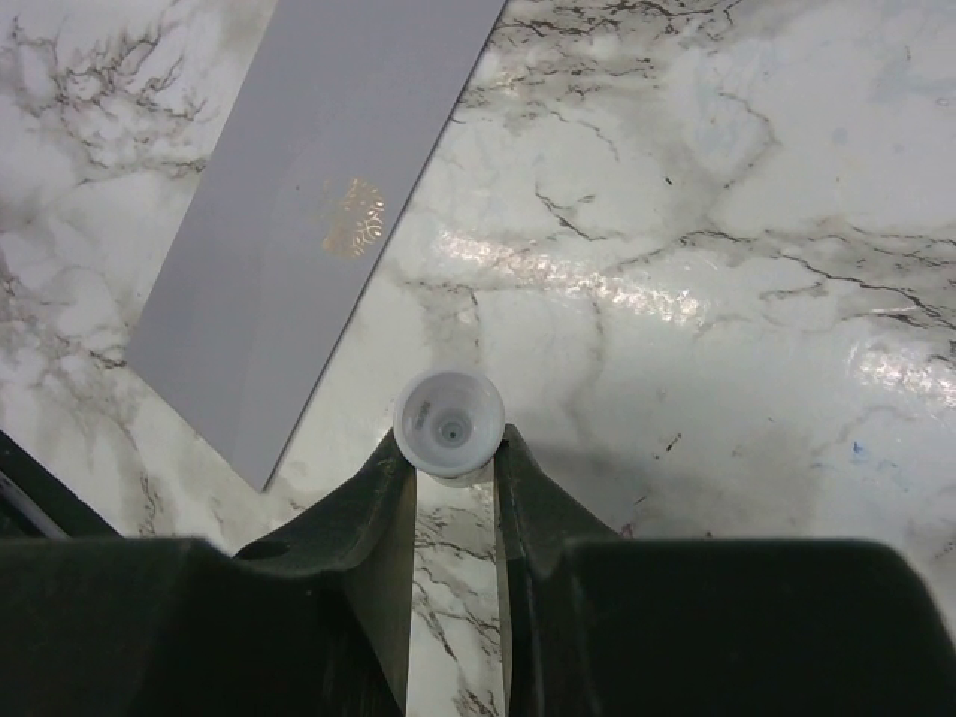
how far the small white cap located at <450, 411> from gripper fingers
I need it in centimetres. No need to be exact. ~4 centimetres
